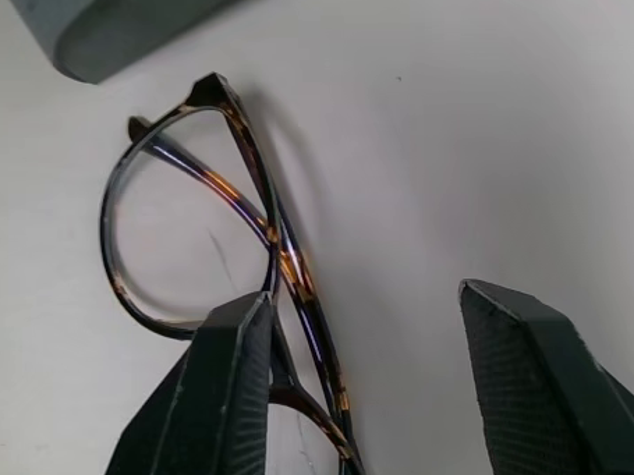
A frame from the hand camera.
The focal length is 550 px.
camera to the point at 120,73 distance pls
Roughly 147 millimeters.
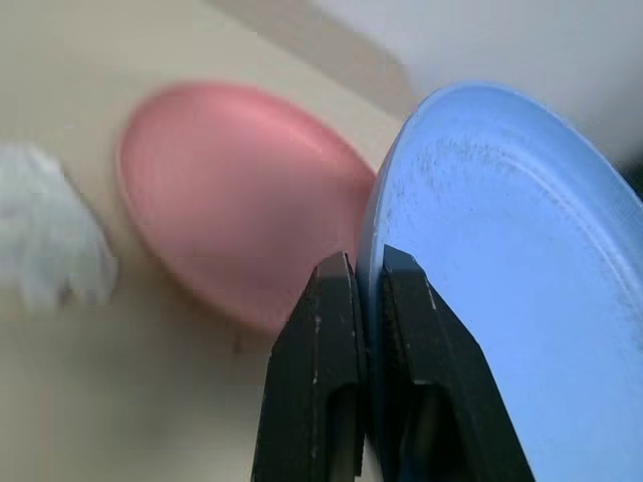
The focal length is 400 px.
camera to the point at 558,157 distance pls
Roughly 194 millimeters.
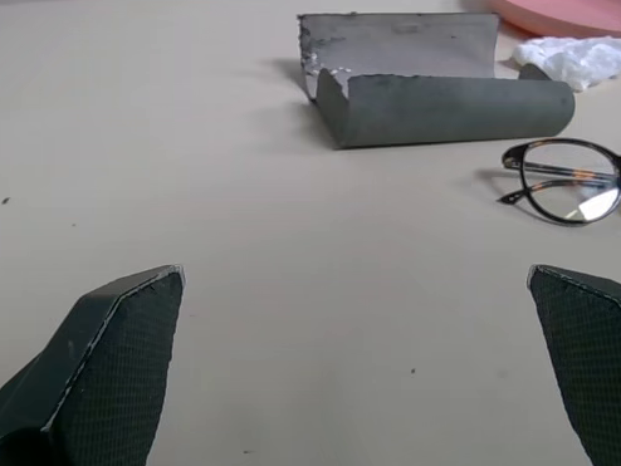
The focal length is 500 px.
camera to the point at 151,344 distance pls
Roughly 83 millimeters.
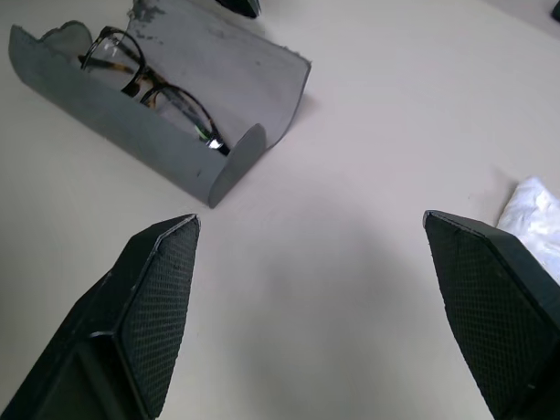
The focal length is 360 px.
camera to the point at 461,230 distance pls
Roughly 81 millimeters.
